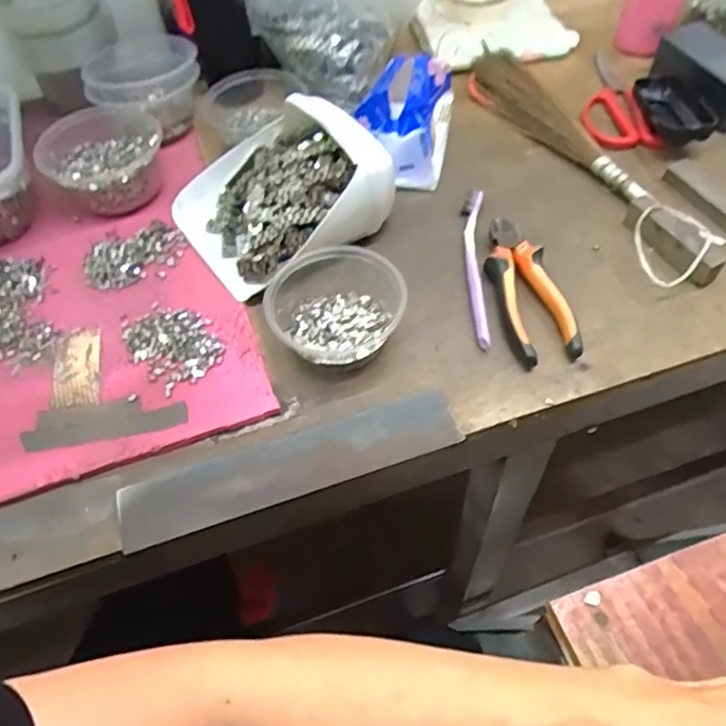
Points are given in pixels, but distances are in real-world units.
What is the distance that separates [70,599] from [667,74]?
2.470ft

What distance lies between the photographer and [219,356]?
48.3 centimetres

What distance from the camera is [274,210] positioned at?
1.714 feet

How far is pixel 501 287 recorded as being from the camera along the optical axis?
0.501m

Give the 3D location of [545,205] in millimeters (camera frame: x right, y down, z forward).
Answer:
(175, -151, 579)

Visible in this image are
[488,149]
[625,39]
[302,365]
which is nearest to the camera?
[302,365]

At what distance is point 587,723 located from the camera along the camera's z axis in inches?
10.55

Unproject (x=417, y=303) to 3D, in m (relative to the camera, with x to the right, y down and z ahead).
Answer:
(0.046, -0.051, 0.515)

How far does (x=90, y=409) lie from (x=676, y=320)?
0.473 metres

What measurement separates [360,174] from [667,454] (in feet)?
3.053

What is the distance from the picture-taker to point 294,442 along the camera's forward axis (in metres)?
0.447

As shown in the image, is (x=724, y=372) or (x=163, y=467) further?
(x=724, y=372)

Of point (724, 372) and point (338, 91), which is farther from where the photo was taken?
point (338, 91)

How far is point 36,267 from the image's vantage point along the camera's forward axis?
54.7 centimetres

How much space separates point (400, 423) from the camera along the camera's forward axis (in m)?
0.446

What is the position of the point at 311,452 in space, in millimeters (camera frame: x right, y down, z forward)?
(-37, 65, 437)

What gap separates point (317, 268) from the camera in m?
0.539

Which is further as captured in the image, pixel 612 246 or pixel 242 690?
pixel 612 246

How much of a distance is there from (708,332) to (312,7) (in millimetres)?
496

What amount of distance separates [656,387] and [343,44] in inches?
18.21

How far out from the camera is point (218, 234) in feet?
1.836

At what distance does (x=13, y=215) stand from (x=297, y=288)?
27.2 centimetres

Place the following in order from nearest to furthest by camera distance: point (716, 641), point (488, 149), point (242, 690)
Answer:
point (242, 690) → point (716, 641) → point (488, 149)
